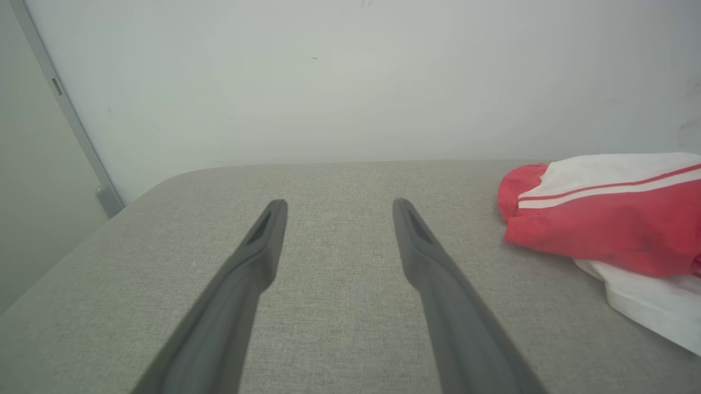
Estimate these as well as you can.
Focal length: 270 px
farther from viewpoint the point at (110, 194) vs the point at (262, 341)	the point at (110, 194)
distance from camera to the point at (144, 212)	377 millimetres
farther one between the point at (400, 81) and the point at (107, 176)	the point at (107, 176)
the point at (436, 188) depth value	375 millimetres
range the point at (107, 176) to the point at (144, 212)	524 millimetres
the point at (138, 268) distance to camera	277 millimetres
Euclidean the point at (262, 341)–the point at (436, 188)	281 millimetres
distance the point at (110, 194) to the point at (400, 81)	842 millimetres
